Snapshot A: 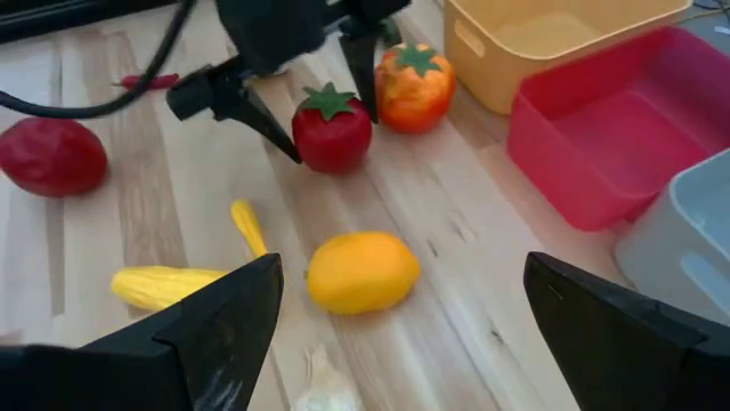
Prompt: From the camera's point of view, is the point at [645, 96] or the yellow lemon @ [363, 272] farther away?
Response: point at [645, 96]

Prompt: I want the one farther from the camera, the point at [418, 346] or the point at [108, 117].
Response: point at [108, 117]

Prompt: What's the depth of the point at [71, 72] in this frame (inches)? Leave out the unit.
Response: 16.2

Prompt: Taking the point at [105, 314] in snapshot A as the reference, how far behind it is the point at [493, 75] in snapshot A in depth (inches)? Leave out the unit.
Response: 2.2

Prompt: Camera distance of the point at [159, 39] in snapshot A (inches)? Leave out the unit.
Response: 17.3

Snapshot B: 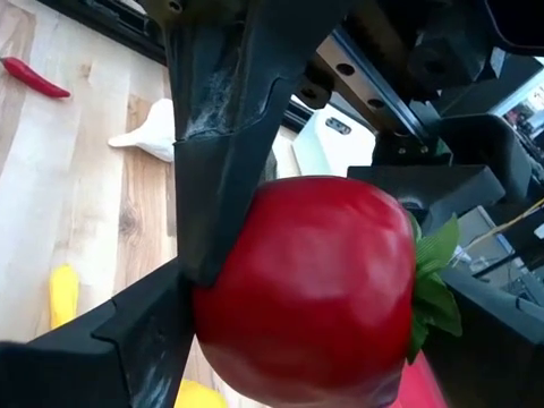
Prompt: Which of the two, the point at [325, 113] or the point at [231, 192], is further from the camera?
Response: point at [325, 113]

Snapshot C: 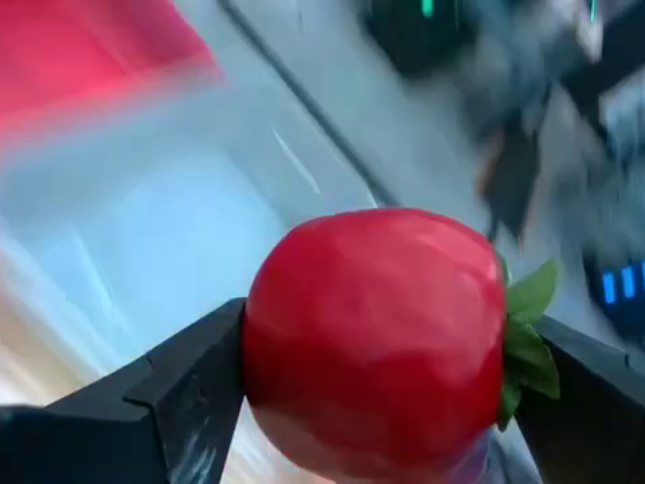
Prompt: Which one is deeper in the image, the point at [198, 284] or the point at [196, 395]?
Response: point at [198, 284]

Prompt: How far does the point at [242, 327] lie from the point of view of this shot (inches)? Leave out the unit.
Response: 3.8

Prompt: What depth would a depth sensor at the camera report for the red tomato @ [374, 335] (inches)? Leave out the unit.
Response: 3.1

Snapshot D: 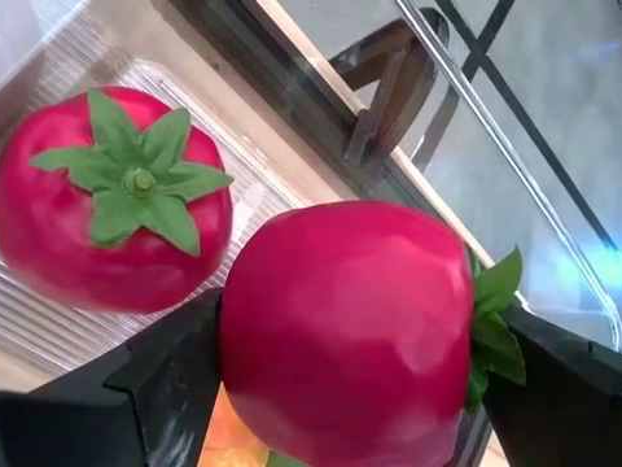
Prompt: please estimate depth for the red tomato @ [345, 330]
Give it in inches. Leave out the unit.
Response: 3.0

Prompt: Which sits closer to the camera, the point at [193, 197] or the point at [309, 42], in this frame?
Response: point at [193, 197]

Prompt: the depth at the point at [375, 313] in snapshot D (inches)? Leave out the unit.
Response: 3.1

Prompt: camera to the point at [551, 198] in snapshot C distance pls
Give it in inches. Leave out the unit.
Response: 134.6

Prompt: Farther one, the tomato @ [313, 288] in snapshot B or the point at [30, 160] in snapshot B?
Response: point at [30, 160] in snapshot B

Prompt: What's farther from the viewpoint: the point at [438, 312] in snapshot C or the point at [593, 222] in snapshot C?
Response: point at [593, 222] in snapshot C

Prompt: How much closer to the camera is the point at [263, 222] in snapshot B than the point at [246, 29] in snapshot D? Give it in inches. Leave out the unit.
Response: 3.6

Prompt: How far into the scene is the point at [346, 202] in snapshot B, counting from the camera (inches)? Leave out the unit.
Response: 3.3

